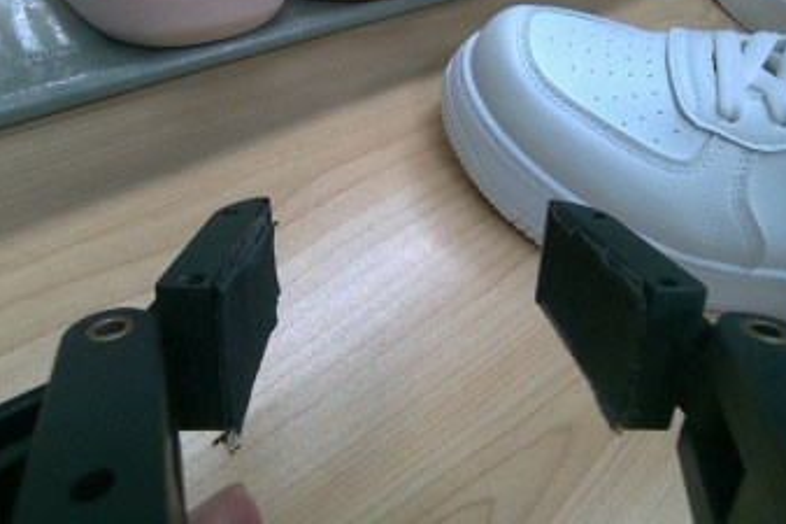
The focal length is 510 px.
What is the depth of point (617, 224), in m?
0.094
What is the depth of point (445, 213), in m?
0.208
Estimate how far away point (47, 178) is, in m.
0.173
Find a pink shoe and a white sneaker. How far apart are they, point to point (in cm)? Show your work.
Pink shoe: pixel (152, 5), depth ≈ 18.8 cm
White sneaker: pixel (694, 131), depth ≈ 17.8 cm
Offset in the image plane ≈ 20.3 cm
Depth offset = 18.8 - 17.8 = 1.0 cm
Distance = √(offset in the image plane² + depth offset²) = √(20.3² + 1.0²) = 20.3 cm
